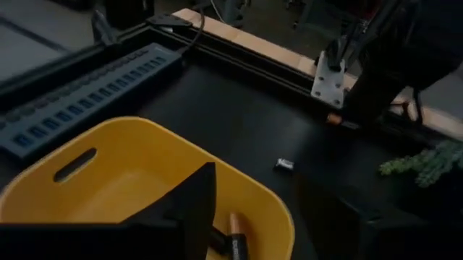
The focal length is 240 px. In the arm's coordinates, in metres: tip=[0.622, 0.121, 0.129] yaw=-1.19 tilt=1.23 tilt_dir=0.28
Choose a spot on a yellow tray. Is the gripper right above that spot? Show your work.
Yellow tray: at (137, 173)
Spot straight below the gripper: below the picture
Error right in the picture ≈ -0.072 m
Error up in the picture ≈ 0.061 m
Picture right, in the arm's axes = (cos(yaw), sin(yaw)) = (cos(-1.19), sin(-1.19)) = (0.372, -0.928)
Picture up, in the arm's axes = (-sin(yaw), cos(yaw)) = (0.928, 0.372)
Move = error right × picture right + error up × picture up = -0.072 × (0.372, -0.928) + 0.061 × (0.928, 0.372) = (0.030, 0.090) m
Target = tip + move = (0.622, 0.121) + (0.030, 0.090) = (0.652, 0.211) m
Length of the move = √(0.030² + 0.090²) = 0.095 m
Lined up (within 0.02 m)? 0.095 ≥ 0.02, so no
